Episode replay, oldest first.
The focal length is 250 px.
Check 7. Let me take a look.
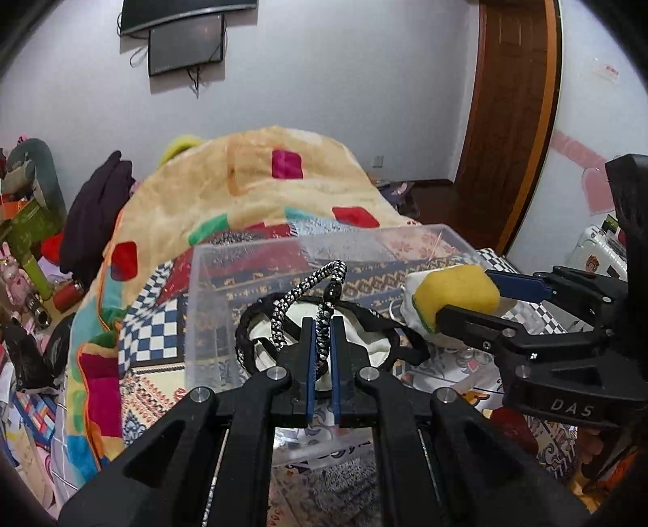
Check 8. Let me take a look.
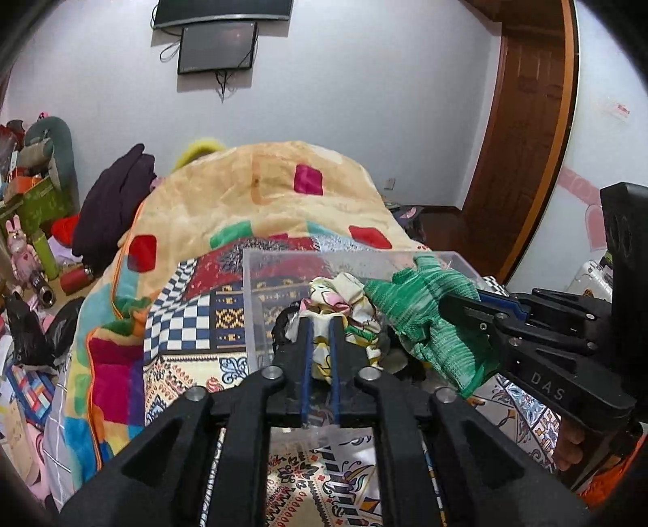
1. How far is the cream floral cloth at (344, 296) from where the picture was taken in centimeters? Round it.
16
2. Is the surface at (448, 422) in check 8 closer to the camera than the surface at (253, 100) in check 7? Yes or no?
Yes
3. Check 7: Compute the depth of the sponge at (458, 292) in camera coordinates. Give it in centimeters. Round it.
13
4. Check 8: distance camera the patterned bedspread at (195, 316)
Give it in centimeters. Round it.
23
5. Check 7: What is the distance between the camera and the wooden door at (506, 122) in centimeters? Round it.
129
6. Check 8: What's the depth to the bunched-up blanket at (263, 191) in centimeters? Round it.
60
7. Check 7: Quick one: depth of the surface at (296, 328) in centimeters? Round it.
18
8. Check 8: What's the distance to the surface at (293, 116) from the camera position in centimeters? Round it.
126
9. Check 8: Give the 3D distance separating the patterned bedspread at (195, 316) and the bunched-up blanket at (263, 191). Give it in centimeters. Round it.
44
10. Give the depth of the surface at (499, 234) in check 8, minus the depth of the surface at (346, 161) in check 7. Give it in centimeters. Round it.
98
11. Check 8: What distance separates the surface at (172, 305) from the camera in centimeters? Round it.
26
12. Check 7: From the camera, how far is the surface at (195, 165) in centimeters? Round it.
54
